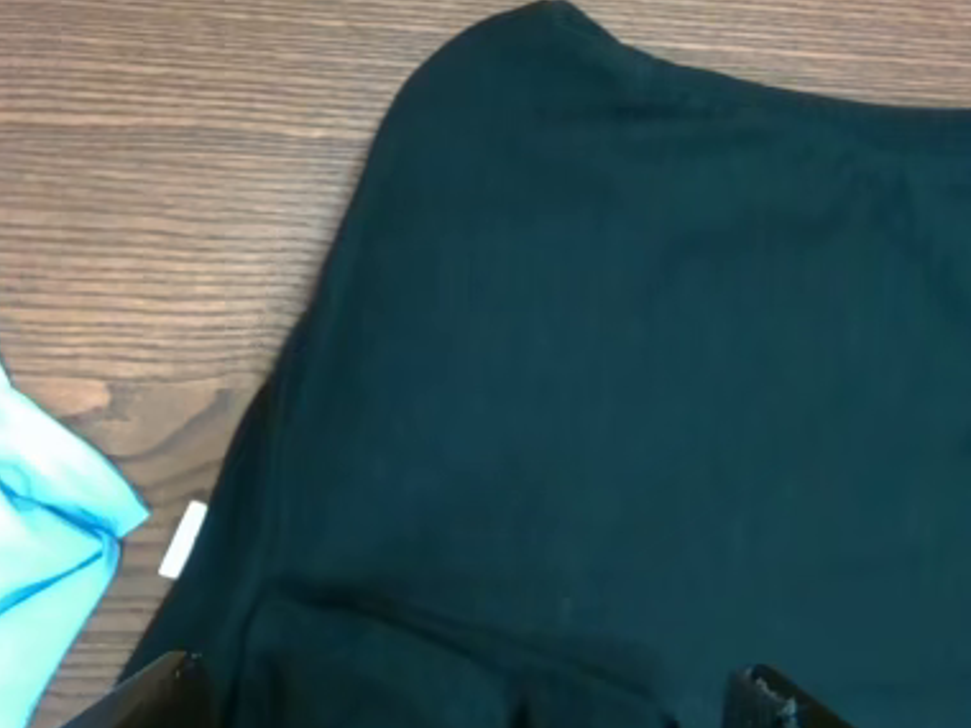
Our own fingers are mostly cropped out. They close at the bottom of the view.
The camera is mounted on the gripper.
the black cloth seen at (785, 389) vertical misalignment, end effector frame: 0.05 m down
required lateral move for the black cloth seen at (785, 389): right
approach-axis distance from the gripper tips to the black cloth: 0.20 m
